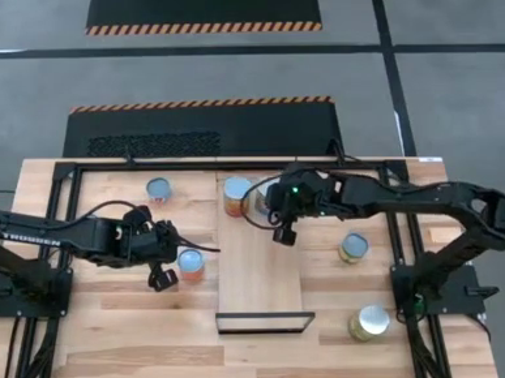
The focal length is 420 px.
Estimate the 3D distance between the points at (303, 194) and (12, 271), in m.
0.599
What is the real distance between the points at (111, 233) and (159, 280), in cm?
18.1
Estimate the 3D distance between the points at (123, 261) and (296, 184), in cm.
35.2
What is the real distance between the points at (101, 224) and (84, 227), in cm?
2.9
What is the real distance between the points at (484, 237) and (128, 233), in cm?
60.8
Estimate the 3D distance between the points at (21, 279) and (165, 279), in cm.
30.3
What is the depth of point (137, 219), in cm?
89.0
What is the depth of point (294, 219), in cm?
94.2
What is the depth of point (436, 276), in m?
0.883
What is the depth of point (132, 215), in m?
0.895
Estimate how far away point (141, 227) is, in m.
0.895
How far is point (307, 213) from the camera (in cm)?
87.4
